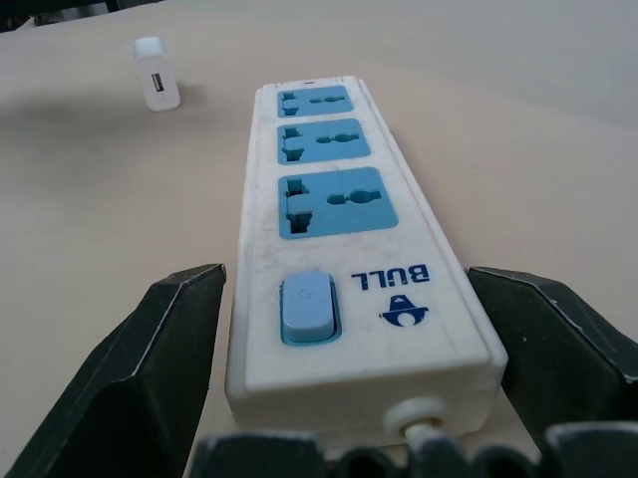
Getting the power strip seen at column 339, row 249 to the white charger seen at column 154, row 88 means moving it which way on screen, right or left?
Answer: left
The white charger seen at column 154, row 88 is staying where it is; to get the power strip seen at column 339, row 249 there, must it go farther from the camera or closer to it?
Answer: farther
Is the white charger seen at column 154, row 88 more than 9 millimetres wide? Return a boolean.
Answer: true
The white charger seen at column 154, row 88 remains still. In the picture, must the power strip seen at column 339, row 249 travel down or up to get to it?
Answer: up
